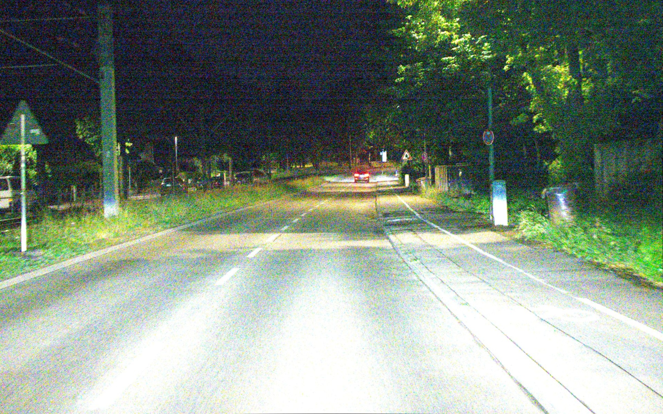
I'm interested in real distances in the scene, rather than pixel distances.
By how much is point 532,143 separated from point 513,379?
80.9 ft

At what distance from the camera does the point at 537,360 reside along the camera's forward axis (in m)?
9.05

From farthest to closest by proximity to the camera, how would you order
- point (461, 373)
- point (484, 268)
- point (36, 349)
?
point (484, 268) → point (36, 349) → point (461, 373)

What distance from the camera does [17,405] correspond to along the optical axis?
26.5ft

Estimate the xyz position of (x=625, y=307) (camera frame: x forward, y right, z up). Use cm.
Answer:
(1217, 305, -107)

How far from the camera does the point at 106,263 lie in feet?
67.1

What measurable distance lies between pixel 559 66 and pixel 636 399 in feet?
67.4

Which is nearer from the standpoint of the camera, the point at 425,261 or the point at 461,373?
the point at 461,373

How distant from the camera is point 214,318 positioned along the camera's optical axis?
12.6 meters

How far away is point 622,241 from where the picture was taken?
1780cm

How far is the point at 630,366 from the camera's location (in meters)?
8.70

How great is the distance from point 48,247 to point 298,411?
13125 millimetres

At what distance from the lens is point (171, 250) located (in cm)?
2361

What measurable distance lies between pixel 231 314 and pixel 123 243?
40.2 feet

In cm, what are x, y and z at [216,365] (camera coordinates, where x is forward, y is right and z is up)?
(947, -90, -130)

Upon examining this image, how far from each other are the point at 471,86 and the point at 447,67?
1009mm

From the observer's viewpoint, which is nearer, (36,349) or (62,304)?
(36,349)

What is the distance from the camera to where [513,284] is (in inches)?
591

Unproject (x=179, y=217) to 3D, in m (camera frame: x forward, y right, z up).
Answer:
(36.22, -4.60, -0.45)

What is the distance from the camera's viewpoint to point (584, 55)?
27168 millimetres

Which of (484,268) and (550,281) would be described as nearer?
(550,281)

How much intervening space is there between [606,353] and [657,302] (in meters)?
3.43

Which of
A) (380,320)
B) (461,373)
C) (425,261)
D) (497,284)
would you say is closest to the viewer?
(461,373)
